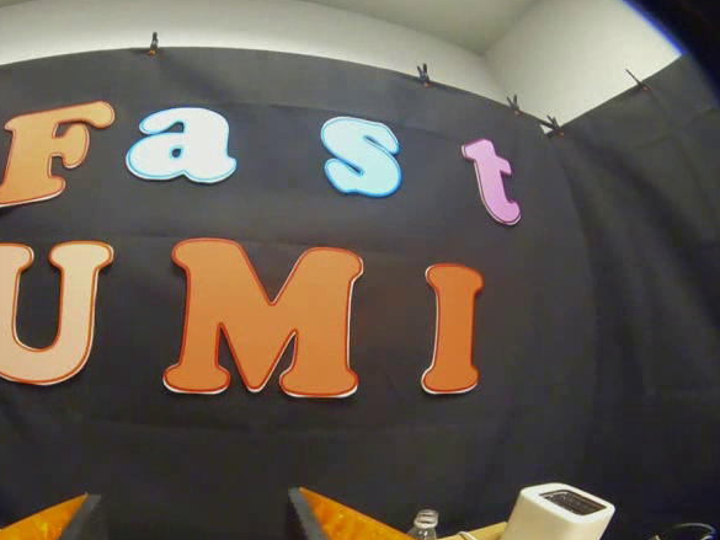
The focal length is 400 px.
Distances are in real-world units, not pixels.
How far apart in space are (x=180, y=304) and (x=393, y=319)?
35.8 centimetres

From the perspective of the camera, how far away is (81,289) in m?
0.502

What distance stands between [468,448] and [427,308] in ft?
1.131

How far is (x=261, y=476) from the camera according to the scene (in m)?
0.560

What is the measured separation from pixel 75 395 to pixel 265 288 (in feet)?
1.238

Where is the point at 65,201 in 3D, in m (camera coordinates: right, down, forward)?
(-0.502, -0.162, 0.540)

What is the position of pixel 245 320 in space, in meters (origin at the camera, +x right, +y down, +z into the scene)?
(-0.177, 0.090, 0.583)

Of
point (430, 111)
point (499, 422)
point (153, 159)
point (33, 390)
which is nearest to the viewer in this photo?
point (33, 390)

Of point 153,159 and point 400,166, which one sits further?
point 400,166

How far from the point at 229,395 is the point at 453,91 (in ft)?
3.450

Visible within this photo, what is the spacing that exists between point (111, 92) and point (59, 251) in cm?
47.8

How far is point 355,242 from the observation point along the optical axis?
26.76 inches

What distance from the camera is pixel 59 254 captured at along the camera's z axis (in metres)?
0.502

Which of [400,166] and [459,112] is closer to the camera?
[400,166]

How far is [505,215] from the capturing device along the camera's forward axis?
2.722ft

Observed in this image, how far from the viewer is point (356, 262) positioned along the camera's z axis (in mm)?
664

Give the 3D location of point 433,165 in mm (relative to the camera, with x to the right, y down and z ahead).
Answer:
(178, -252, 818)

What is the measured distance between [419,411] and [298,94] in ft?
2.551

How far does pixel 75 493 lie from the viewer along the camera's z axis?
1.410ft

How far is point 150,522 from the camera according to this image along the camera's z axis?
1.543ft

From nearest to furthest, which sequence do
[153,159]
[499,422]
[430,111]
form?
[153,159]
[499,422]
[430,111]

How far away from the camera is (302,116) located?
0.773 metres

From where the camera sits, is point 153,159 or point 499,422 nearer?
point 153,159
